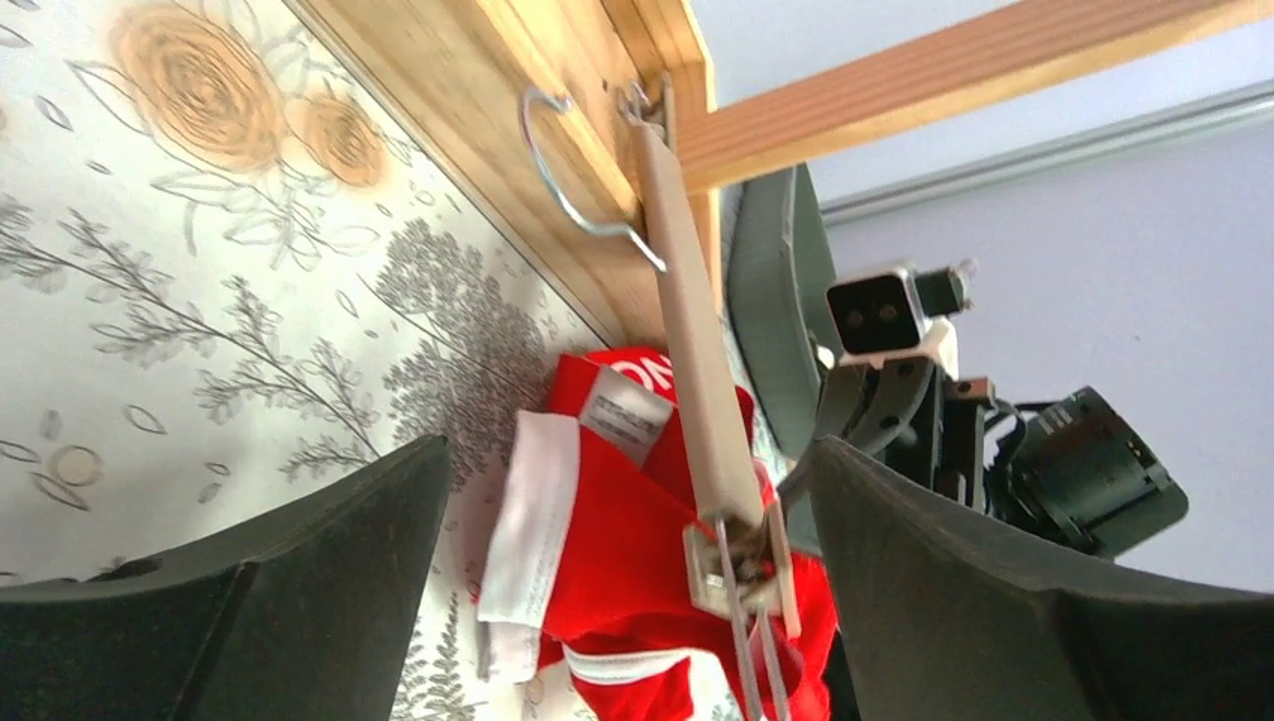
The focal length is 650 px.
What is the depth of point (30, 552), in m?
0.109
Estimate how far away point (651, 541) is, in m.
0.203
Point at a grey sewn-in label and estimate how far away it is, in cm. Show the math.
Position in the image: (624, 413)
Opposite edges: (588, 395), (658, 436)
Apparent size = sqrt((658 - 588)^2 + (436 - 395)^2) = 81 px
True size ≈ 3.1 cm
Depth = focal length * true size / apparent size = 650 * 3.1 / 81 = 24.9 cm
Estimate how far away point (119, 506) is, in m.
0.122
